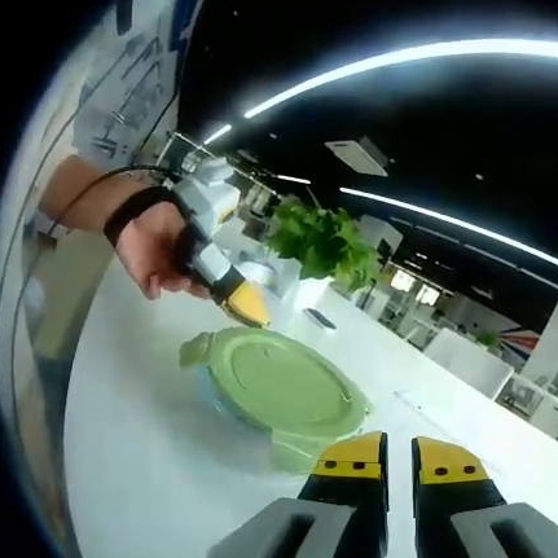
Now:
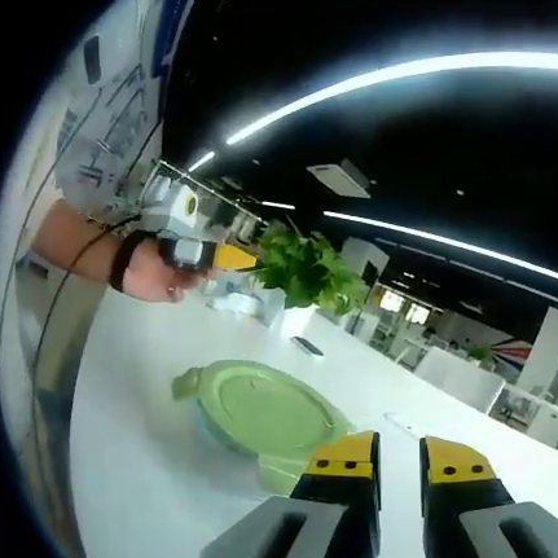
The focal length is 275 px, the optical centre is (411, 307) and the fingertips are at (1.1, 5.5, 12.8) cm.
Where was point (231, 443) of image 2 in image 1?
[242, 414]
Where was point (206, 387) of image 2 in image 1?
[217, 354]
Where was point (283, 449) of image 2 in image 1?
[297, 423]
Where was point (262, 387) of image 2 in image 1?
[276, 356]
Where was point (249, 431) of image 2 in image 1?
[262, 403]
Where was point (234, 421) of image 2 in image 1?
[247, 392]
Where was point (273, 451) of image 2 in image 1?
[288, 425]
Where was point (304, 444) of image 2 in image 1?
[320, 419]
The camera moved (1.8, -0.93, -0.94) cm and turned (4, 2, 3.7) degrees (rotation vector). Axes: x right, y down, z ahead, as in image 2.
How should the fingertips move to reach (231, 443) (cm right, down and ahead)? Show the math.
Match in image 1: (242, 414)
Lens distortion: too large to triangulate
Depth ≈ 15.4 cm
Right of the camera ≈ -13.5 cm
Down from the camera ≈ 10.2 cm
From the fingertips = (right, down, depth) - fingertips = (-13.5, 10.2, 15.4) - (1.1, 5.5, 12.8) = (-14.6, 4.7, 2.6) cm
Is that point where the fingertips would close? no
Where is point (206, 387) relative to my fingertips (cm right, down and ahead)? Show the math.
Match in image 1: (217, 354)
Lens distortion: too large to triangulate
Depth ≈ 18.8 cm
Right of the camera ≈ -18.4 cm
Down from the camera ≈ 7.2 cm
From the fingertips = (right, down, depth) - fingertips = (-18.4, 7.2, 18.8) - (1.1, 5.5, 12.8) = (-19.5, 1.7, 6.0) cm
Is that point where the fingertips would close? no
